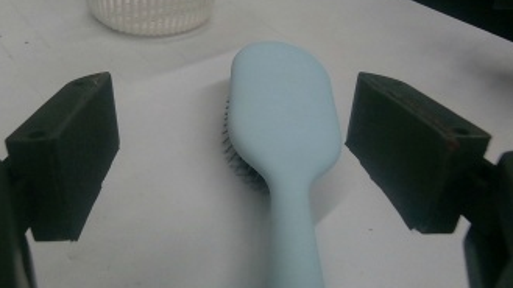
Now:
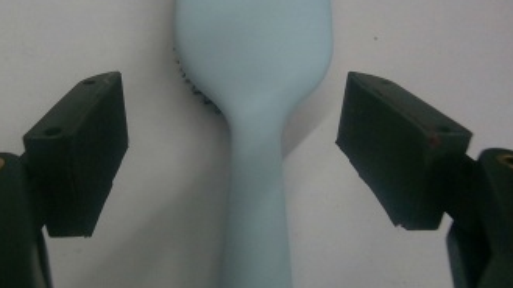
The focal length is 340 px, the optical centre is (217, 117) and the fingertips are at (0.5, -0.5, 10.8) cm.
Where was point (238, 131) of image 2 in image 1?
[276, 186]
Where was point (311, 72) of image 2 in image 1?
[327, 153]
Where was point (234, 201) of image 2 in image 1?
[275, 238]
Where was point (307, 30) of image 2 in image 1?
[322, 126]
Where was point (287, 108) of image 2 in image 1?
[312, 175]
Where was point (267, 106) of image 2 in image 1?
[297, 171]
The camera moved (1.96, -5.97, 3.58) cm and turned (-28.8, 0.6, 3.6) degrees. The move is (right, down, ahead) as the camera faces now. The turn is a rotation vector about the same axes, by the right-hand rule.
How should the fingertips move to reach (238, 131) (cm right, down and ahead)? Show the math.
Same point in image 1: (276, 186)
Lens distortion: small
Without the rotation = (276, 186) rotated by (28.8, -0.6, -3.6) degrees = (273, 7)
Disparity in y = 7 - 131 = -124 px
Pixels from centre = 7 - 117 = -110 px
Depth = (focal length * move down - pixels from centre * move ahead) / disparity = (340 * (-5.97) - (-110) * 3.58) / (-124) = (-2029.8 - (-393.8)) / (-124) = -1636 / (-124) = 13.2 cm
Right of the camera = (x - centre x) * depth / focal length = (238 - 217) * 13.2 / 340 = 0.8 cm
Down from the camera = (y - centre y) * depth / focal length = (131 - 117) * 13.2 / 340 = 0.5 cm
Offset = (right, down, depth) - fingertips = (0.8, 0.5, 13.2) - (0.5, -0.5, 10.8) = (0.3, 1.0, 2.4) cm
Between the fingers? no
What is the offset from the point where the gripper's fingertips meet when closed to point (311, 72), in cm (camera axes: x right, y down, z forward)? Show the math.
Same point in image 1: (327, 153)
Lens distortion: small
Without the rotation = (327, 153) rotated by (28.8, -0.6, -3.6) degrees = (328, -33)
Disparity in y = -33 - 72 = -105 px
Pixels from centre = -33 - 117 = -150 px
Depth = (focal length * move down - pixels from centre * move ahead) / disparity = (340 * (-5.97) - (-150) * 3.58) / (-105) = (-2029.8 - (-537)) / (-105) = -1492.8 / (-105) = 14.2 cm
Right of the camera = (x - centre x) * depth / focal length = (311 - 217) * 14.2 / 340 = 3.9 cm
Down from the camera = (y - centre y) * depth / focal length = (72 - 117) * 14.2 / 340 = -1.9 cm
Offset = (right, down, depth) - fingertips = (3.9, -1.9, 14.2) - (0.5, -0.5, 10.8) = (3.4, -1.4, 3.4) cm
Between the fingers? no
